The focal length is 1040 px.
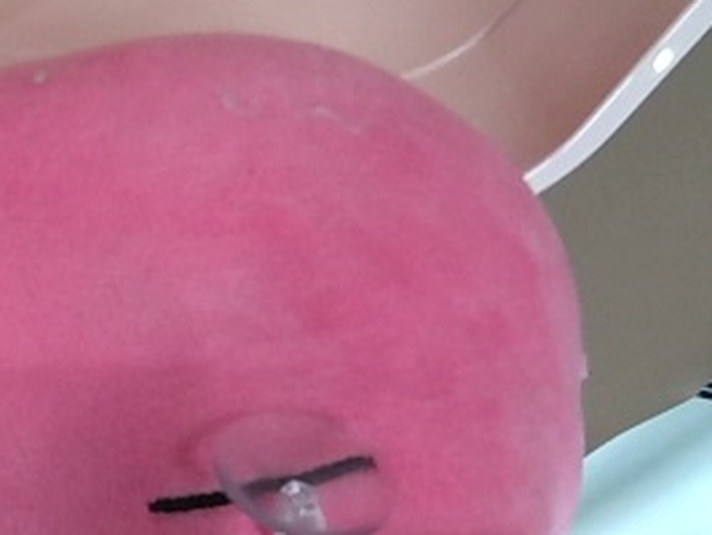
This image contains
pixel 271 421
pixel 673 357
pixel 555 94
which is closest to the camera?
pixel 271 421

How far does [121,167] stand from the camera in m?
0.184

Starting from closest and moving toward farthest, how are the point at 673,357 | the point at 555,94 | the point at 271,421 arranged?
1. the point at 271,421
2. the point at 555,94
3. the point at 673,357

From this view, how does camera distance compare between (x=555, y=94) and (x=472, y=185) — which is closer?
(x=472, y=185)

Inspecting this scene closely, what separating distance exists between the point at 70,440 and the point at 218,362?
0.097ft

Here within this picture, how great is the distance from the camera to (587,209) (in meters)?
0.586

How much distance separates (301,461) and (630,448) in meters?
0.768

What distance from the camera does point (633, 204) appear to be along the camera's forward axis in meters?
0.592

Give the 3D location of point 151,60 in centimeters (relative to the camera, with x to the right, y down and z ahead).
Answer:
(-3.8, -3.8, 19.1)

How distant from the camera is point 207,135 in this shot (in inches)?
7.30

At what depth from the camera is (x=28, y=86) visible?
7.52 inches

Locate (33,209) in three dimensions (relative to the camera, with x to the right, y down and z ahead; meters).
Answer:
(-0.058, -0.010, 0.182)

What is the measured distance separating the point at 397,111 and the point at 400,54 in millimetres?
124

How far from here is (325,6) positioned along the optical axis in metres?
0.324

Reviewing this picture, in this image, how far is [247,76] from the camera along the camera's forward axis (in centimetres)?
18.9

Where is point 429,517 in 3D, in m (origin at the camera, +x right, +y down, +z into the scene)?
(0.013, 0.045, 0.186)

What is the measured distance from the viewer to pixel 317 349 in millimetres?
188

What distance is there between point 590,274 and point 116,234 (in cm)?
49.4

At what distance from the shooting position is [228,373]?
0.184 m

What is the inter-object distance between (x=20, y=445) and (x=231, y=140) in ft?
0.215

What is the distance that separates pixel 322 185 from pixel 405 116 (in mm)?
24

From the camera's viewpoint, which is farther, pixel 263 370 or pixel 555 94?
pixel 555 94
